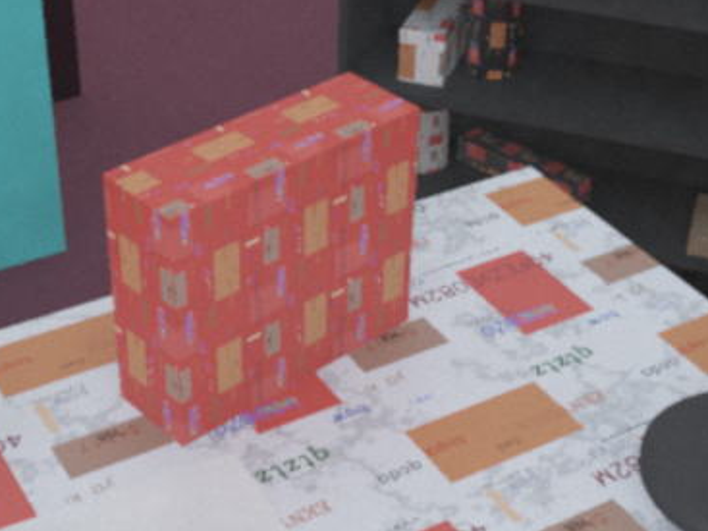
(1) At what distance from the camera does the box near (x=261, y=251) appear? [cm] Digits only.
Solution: 86.4
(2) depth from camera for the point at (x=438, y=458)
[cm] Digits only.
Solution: 89.1
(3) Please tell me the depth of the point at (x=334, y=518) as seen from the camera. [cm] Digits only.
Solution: 84.8
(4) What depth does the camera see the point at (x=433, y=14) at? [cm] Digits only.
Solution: 201.6
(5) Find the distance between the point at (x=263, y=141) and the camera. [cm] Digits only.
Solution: 86.9
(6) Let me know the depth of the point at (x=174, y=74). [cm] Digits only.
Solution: 279.1
